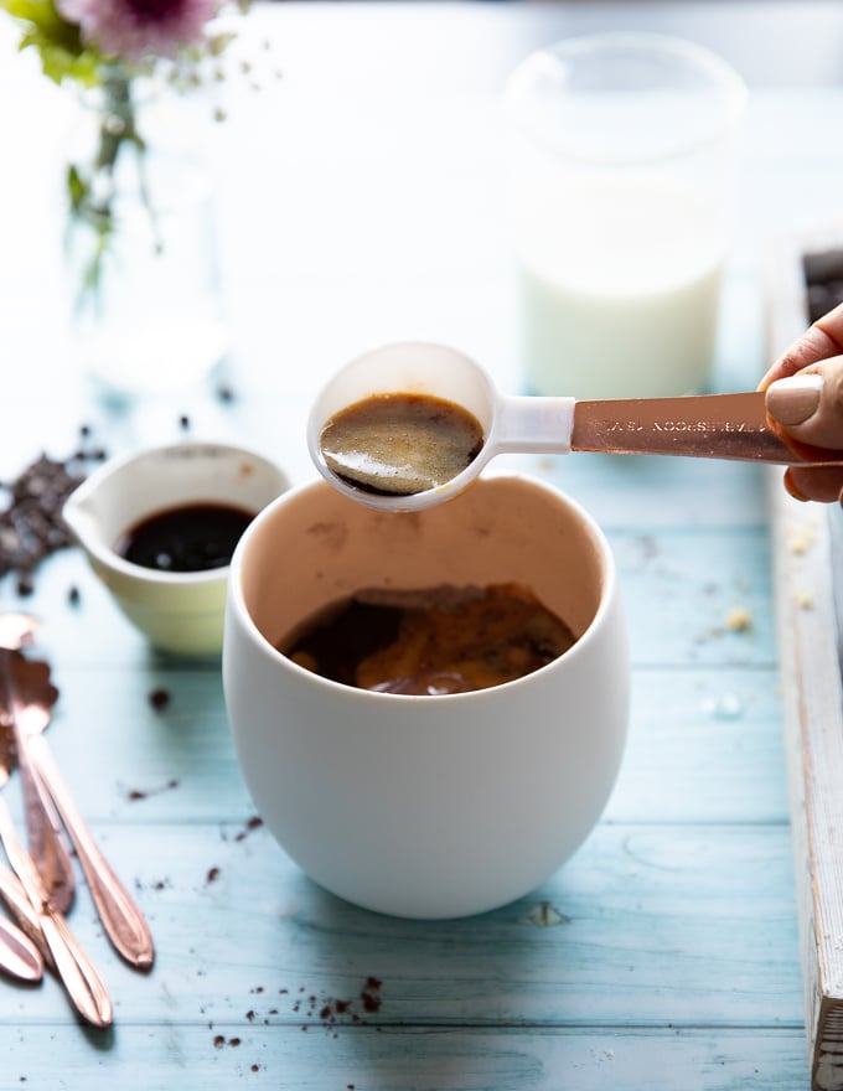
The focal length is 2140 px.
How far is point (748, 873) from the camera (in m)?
0.533
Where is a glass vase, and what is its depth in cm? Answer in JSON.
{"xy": [141, 242], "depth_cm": 66.7}
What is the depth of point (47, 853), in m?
0.536
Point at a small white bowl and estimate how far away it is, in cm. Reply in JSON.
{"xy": [150, 494], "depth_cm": 60.8}
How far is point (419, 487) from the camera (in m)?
0.499
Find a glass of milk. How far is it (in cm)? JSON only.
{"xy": [621, 212], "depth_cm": 67.8}
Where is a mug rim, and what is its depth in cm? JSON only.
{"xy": [379, 694], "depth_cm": 46.2}
